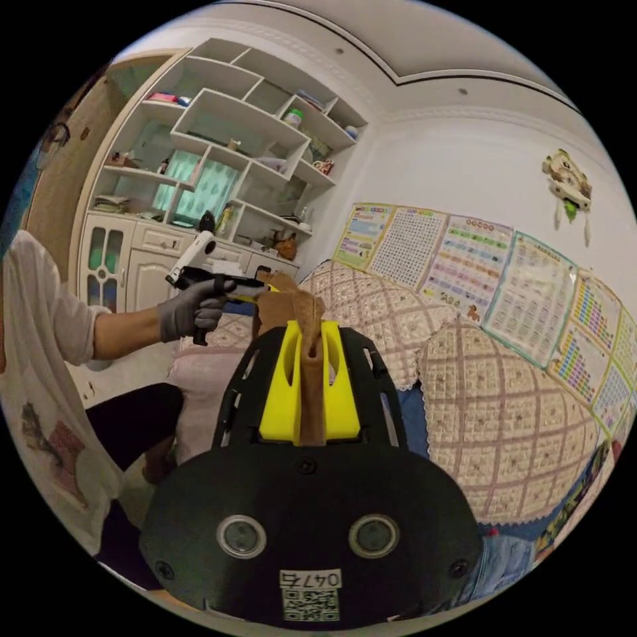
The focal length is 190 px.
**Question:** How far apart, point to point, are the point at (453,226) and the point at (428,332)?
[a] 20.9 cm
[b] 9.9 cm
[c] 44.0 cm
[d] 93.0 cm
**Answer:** [d] 93.0 cm

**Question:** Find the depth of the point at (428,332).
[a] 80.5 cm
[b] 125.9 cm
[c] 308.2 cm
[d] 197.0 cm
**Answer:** [a] 80.5 cm

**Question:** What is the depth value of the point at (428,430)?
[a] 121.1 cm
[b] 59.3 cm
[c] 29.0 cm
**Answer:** [b] 59.3 cm

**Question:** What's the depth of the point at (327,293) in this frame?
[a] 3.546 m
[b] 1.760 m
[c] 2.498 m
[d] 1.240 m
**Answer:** [d] 1.240 m

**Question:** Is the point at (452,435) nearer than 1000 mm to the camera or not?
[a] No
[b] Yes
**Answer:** [b] Yes

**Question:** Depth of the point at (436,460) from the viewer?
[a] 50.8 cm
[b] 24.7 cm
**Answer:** [a] 50.8 cm

